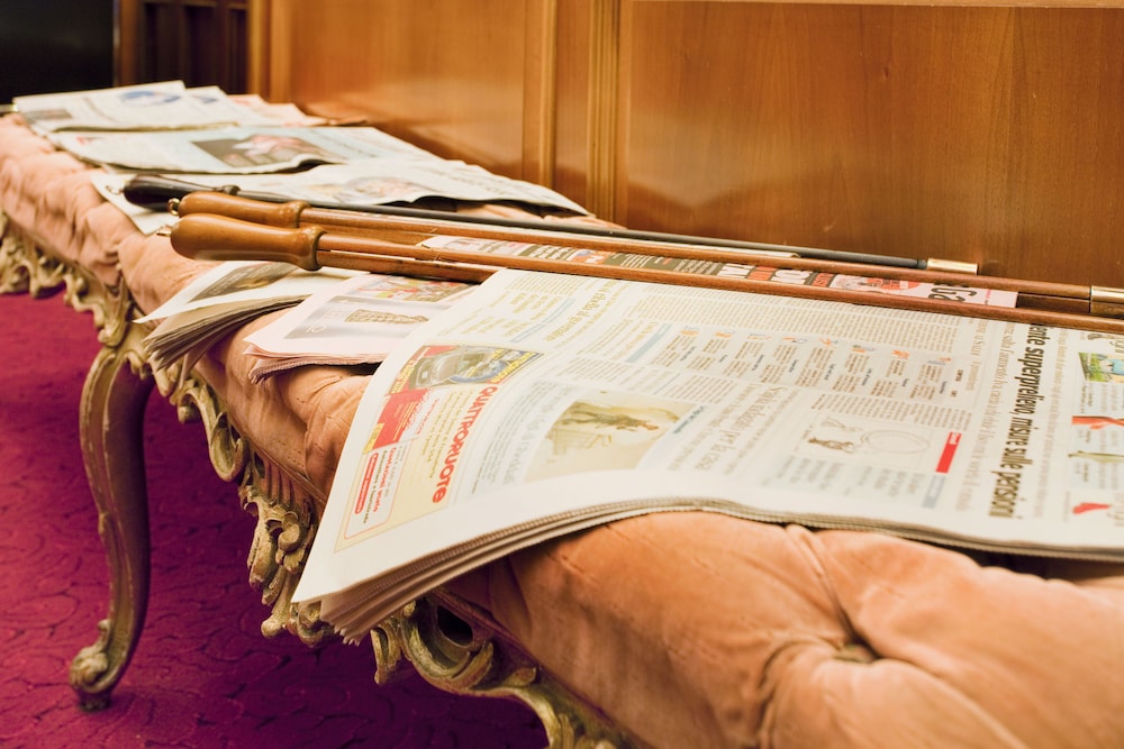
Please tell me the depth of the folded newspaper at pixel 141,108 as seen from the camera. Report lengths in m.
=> 2.25 metres
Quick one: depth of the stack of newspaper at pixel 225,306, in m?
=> 1.39 metres
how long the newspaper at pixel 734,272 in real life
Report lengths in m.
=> 0.47 metres
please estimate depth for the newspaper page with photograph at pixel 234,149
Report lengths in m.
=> 1.96 metres
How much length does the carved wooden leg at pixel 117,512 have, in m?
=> 0.37 metres
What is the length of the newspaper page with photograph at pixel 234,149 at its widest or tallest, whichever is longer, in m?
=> 0.42 metres
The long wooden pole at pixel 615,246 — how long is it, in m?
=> 0.76 metres
